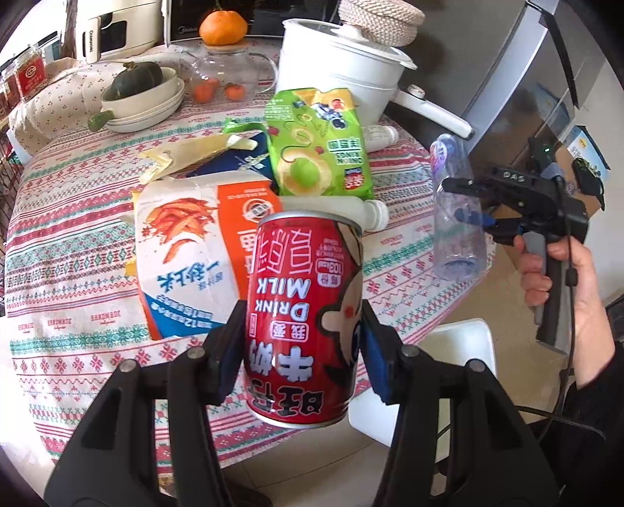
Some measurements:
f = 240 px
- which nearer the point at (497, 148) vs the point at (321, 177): the point at (321, 177)
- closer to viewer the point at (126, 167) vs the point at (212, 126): the point at (126, 167)
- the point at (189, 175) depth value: 25.1 centimetres
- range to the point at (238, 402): 17.2 centimetres
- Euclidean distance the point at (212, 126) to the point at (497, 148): 67.8 centimetres
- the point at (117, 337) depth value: 16.7 centimetres
